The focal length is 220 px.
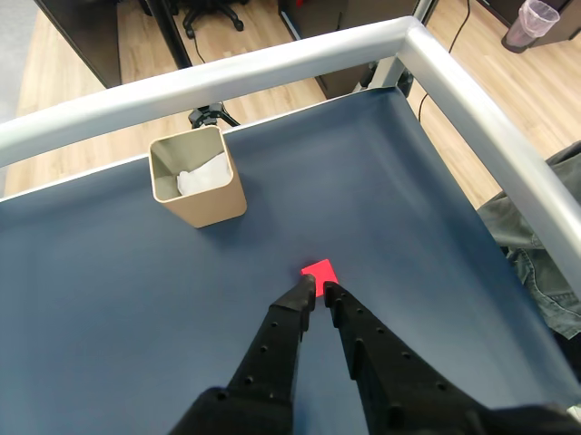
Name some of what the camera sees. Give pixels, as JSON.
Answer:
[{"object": "cube", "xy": [320, 271]}, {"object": "box", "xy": [198, 204]}, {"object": "silver metal rail", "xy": [272, 64]}]

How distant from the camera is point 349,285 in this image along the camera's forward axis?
21.3cm
